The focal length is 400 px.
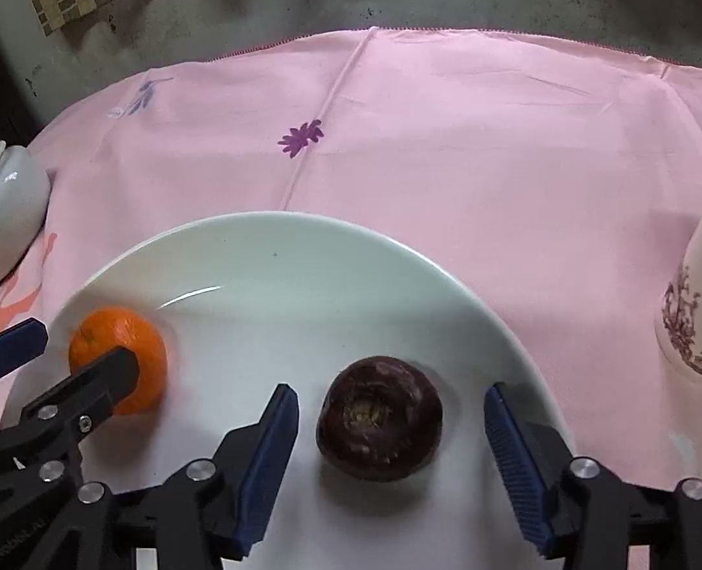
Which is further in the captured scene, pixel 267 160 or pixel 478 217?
pixel 267 160

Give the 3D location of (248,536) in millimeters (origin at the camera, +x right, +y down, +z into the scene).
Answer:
(-22, 50, 67)

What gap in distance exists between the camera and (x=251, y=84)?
0.287m

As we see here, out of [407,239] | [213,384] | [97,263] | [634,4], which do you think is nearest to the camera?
[213,384]

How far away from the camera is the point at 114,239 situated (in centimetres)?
22.2

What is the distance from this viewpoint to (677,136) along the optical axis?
17.4 centimetres

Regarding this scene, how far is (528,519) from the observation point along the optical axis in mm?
70

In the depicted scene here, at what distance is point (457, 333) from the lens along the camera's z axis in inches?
5.03

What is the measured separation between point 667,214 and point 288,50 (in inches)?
12.61

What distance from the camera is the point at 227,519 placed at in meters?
0.067

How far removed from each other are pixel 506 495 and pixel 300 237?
0.123m

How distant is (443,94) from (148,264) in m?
0.197

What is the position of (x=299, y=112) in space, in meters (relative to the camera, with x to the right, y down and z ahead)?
(-0.036, -0.113, 0.245)

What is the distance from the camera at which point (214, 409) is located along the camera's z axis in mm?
151

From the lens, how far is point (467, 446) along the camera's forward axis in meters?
0.120

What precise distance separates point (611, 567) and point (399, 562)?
8.5 centimetres

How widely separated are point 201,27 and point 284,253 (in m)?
0.836

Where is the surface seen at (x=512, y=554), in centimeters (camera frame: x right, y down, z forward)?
(4.9, 8.5, 9.7)

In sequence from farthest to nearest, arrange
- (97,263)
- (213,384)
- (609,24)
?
(609,24) > (97,263) > (213,384)

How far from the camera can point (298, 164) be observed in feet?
0.705

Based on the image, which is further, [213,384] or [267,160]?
[267,160]

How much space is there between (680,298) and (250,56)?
378mm

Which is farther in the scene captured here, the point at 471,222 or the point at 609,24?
the point at 609,24
